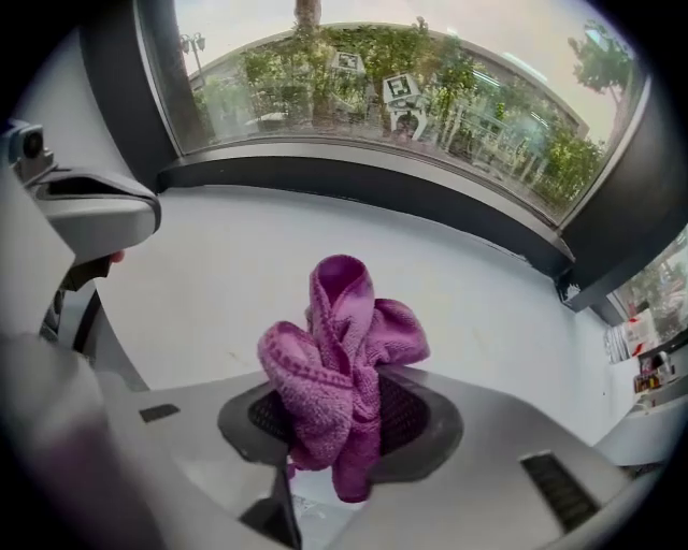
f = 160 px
Distance (the surface at (x=406, y=310), the surface at (x=410, y=259)) (centimeters):
7.2
Distance (the surface at (x=211, y=246), the surface at (x=411, y=378)) (centimeters):
23.5
Distance (the surface at (x=313, y=204), the surface at (x=377, y=291)) (centimeters):
14.1
the surface at (x=411, y=378) distance from viewpoint (centimeters):
6.9
the surface at (x=377, y=291) depth (from camera) (centimeters):
14.0
the surface at (x=313, y=204) depth estimate (centimeters):
19.7
